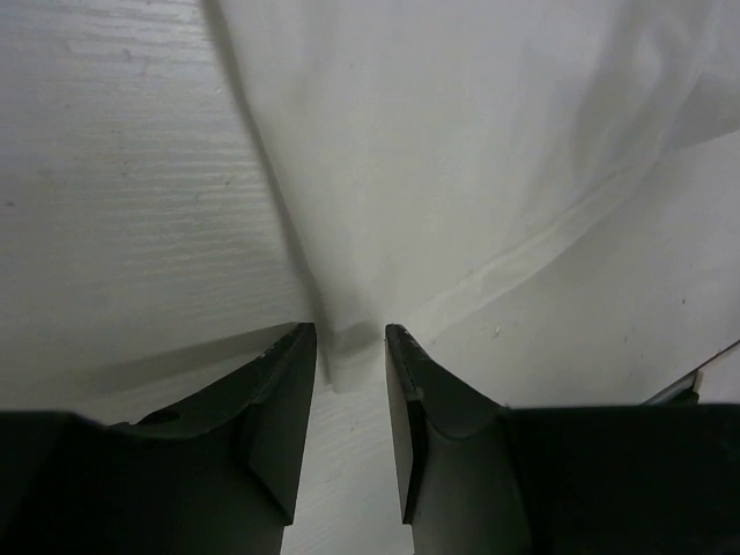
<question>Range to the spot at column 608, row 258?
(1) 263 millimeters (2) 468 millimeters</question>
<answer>(1)</answer>
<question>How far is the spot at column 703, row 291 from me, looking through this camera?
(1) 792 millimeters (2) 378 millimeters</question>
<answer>(2)</answer>
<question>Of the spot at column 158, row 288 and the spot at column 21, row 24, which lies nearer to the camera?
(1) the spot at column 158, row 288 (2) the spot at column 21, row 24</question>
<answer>(2)</answer>
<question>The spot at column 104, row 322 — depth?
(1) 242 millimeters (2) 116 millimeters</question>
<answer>(2)</answer>
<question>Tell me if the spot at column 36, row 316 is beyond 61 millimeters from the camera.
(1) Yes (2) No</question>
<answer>(1)</answer>
